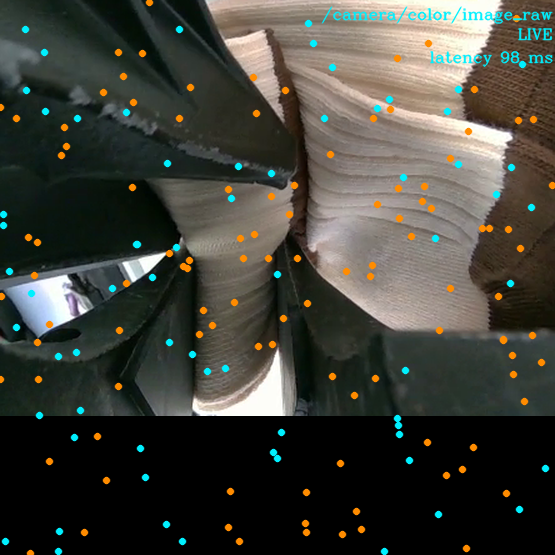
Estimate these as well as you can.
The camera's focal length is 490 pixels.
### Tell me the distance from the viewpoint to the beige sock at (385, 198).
12 centimeters

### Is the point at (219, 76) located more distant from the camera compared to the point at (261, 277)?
No

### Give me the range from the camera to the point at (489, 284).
11 centimeters

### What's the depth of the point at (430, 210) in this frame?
11 centimeters

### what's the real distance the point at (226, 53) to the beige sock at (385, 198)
5 centimeters

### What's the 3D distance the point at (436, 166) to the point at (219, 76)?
5 centimeters

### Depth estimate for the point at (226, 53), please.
10 centimeters

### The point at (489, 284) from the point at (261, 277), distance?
5 centimeters

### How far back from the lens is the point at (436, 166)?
10 centimeters

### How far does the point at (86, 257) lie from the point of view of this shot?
10 centimeters

